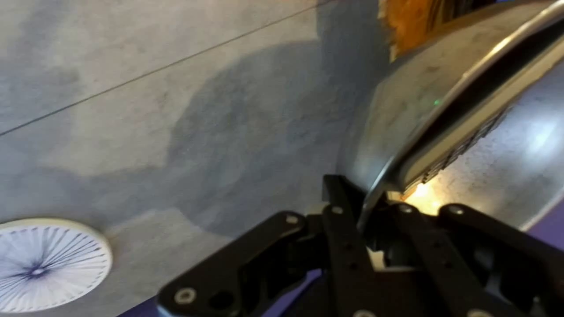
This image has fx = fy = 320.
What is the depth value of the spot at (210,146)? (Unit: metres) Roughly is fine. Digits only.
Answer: 0.27
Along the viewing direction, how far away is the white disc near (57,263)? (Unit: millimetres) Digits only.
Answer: 274
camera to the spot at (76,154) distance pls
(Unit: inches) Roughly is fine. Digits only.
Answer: 9
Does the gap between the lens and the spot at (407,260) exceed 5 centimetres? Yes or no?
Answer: Yes
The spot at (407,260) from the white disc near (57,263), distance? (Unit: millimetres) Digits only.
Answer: 295
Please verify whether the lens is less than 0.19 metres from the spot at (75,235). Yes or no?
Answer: No
